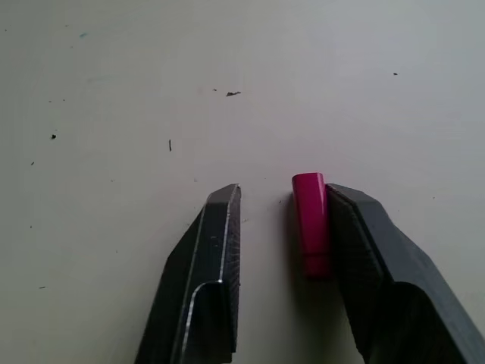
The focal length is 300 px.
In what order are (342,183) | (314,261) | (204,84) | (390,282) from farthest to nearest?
(204,84) > (342,183) > (314,261) > (390,282)

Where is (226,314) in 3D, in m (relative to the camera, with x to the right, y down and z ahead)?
(-0.003, 0.029, 0.065)

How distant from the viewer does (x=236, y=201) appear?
9.1 cm

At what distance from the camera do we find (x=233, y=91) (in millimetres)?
132

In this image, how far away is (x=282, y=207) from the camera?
104 millimetres

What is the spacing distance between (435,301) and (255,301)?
49 millimetres

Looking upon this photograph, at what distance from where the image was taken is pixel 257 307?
0.291 ft

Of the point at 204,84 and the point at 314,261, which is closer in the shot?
the point at 314,261

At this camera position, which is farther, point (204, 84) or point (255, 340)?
point (204, 84)

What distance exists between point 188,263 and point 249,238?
39 millimetres

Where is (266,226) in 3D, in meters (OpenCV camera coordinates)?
(0.010, 0.015, 0.101)

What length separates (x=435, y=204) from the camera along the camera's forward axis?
101 mm

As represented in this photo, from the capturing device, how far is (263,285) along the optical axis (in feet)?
0.30

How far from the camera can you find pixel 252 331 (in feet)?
0.28

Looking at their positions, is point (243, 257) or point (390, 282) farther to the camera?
point (243, 257)

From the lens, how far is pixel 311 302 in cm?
8.8

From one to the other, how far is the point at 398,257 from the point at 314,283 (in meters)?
0.04

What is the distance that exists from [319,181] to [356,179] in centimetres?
2.5

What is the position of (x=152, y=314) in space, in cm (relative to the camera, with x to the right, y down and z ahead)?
(-1.6, 2.5, 5.6)

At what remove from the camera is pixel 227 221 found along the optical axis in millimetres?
73

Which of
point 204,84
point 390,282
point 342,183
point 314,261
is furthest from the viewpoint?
point 204,84

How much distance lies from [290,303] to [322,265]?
17mm
